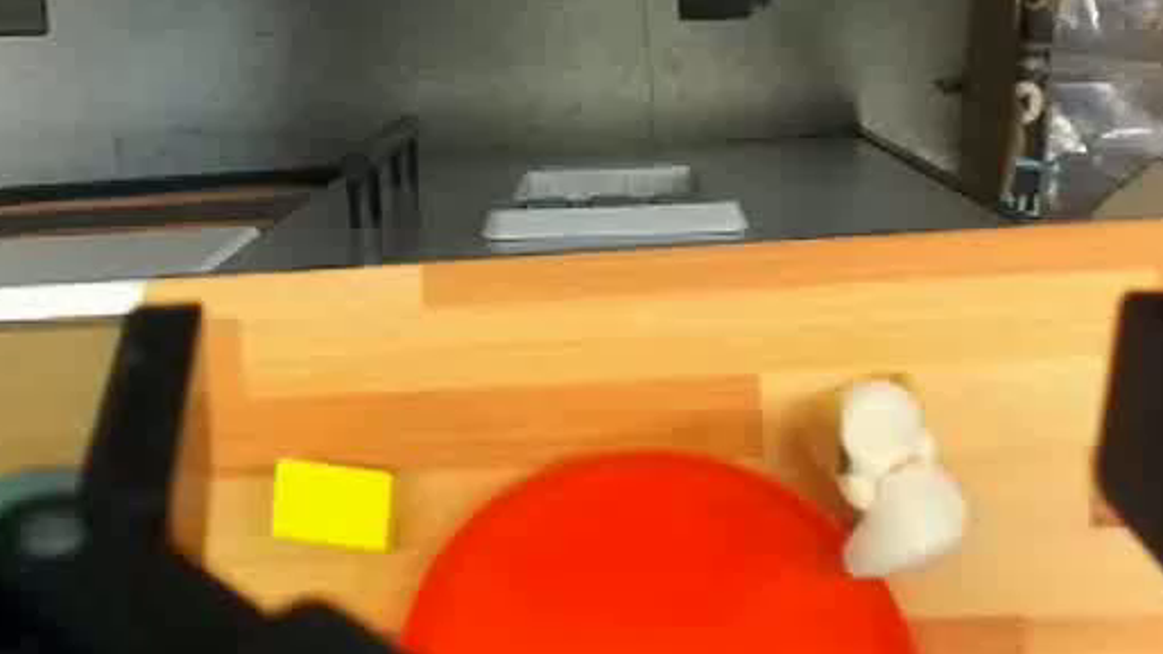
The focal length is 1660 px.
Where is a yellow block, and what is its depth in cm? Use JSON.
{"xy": [326, 498], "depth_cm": 58.2}
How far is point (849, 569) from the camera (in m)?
0.571
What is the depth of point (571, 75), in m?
1.163
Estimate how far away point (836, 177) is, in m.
0.852
